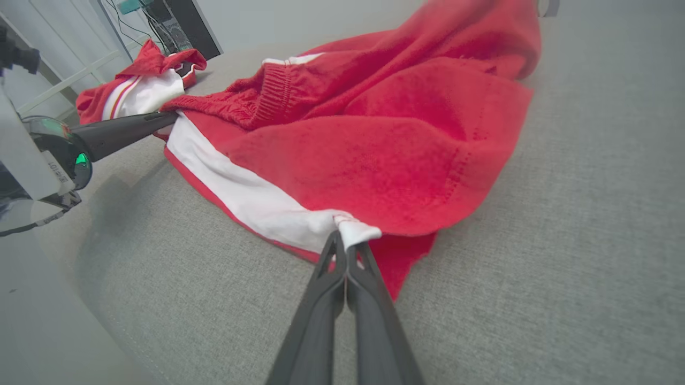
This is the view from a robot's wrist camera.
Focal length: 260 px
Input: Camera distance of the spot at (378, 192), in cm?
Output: 12.2 centimetres
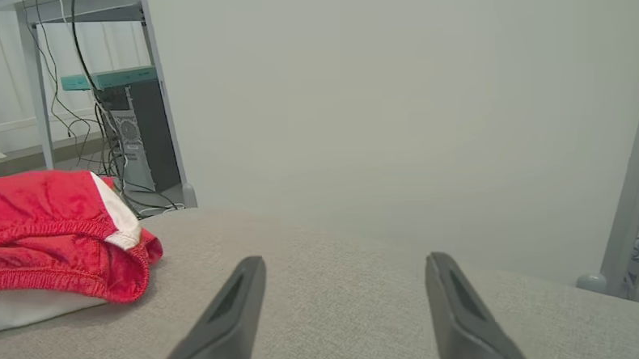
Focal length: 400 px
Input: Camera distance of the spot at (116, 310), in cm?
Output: 31.7 centimetres
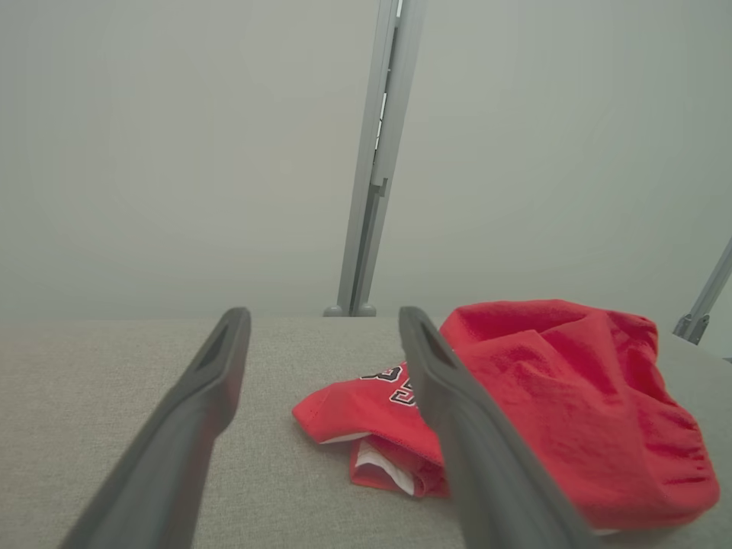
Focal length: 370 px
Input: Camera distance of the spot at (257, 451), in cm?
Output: 23.4 centimetres
